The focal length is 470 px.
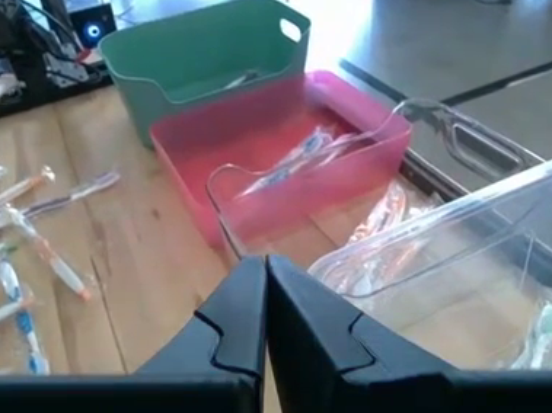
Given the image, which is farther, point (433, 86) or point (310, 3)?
point (310, 3)

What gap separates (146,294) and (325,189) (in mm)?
212

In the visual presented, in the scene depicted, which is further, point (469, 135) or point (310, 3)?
point (310, 3)

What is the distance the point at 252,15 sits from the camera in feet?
2.38

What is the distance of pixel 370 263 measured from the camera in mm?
291

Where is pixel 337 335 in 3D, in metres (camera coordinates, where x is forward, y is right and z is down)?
(0.071, 0.009, 0.019)

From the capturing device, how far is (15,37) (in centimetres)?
66.5

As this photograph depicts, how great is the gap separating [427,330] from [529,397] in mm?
398

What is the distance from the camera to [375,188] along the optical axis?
1.787 feet

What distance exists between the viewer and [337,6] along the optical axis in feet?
10.95

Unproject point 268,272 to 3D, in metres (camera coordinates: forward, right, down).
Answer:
(0.096, -0.002, 0.013)

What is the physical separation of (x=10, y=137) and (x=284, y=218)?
0.47 meters

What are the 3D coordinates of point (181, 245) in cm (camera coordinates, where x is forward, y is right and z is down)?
(49.9, -10.1, 4.1)

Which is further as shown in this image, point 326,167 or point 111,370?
point 326,167

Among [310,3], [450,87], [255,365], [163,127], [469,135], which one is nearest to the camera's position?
[255,365]

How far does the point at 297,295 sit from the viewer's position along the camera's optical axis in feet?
0.28

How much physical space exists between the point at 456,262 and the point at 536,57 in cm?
261.9

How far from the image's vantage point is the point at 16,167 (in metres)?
0.62

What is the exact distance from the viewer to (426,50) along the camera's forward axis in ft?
8.88

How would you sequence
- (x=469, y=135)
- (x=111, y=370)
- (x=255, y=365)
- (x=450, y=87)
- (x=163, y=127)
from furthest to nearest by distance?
(x=450, y=87)
(x=163, y=127)
(x=469, y=135)
(x=111, y=370)
(x=255, y=365)

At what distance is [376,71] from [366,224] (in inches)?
88.05

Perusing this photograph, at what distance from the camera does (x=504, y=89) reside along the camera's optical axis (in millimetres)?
2336

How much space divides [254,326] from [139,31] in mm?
683
